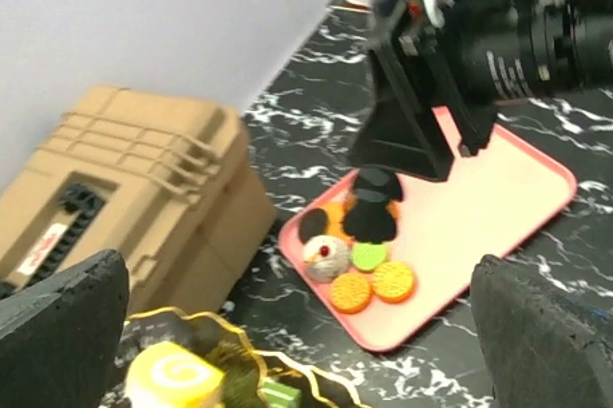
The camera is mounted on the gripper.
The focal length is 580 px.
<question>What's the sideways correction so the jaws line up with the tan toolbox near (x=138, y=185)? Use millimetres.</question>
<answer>left by 161 millimetres</answer>
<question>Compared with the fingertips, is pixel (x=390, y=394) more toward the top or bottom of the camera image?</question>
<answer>bottom</answer>
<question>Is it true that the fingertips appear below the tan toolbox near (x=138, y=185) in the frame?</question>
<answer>yes</answer>
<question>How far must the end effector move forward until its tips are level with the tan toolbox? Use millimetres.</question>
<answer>roughly 283 millimetres</answer>
